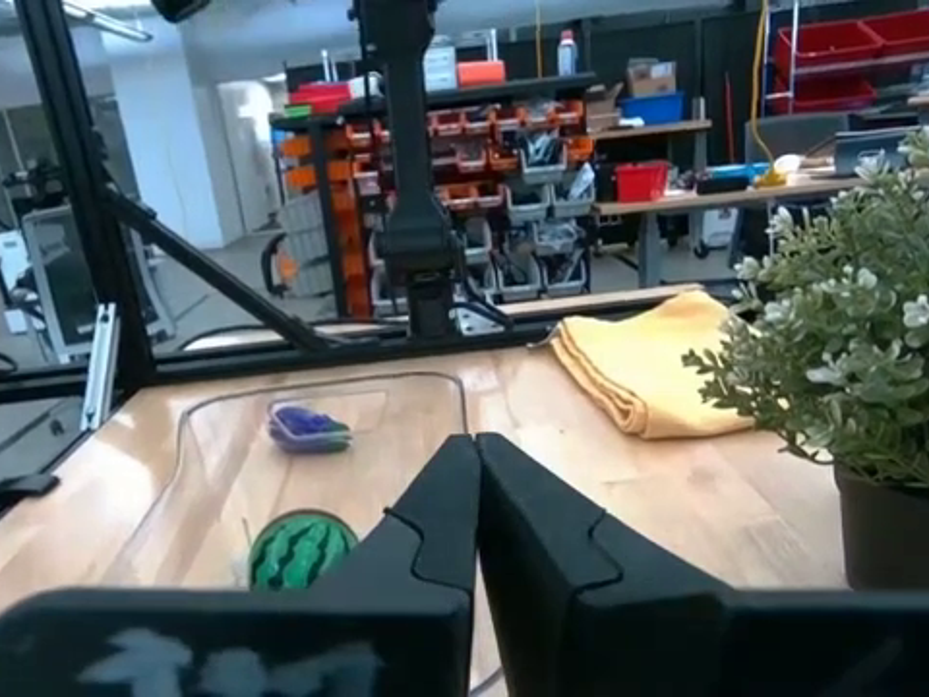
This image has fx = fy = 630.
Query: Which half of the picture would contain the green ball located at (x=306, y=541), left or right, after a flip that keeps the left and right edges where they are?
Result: left
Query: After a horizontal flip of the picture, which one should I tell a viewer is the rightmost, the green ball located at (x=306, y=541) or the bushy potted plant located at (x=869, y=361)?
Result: the green ball
